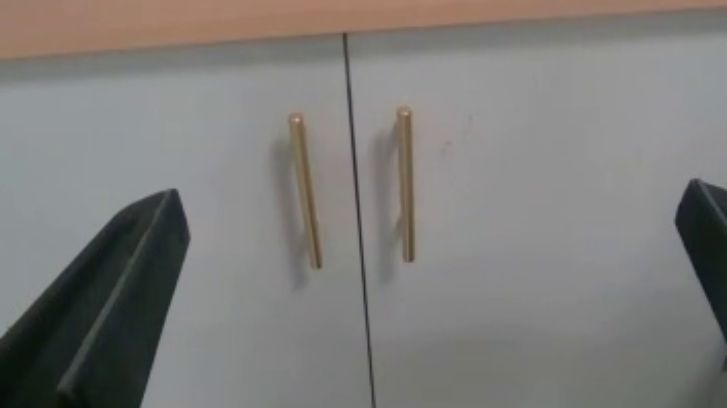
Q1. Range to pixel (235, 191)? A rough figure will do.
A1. about 56 centimeters

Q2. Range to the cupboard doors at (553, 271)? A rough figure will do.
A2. about 65 centimeters

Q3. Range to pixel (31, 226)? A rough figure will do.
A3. about 56 centimeters

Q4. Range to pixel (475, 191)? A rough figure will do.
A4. about 58 centimeters

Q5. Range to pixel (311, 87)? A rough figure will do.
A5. about 51 centimeters

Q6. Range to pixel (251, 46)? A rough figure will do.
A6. about 48 centimeters

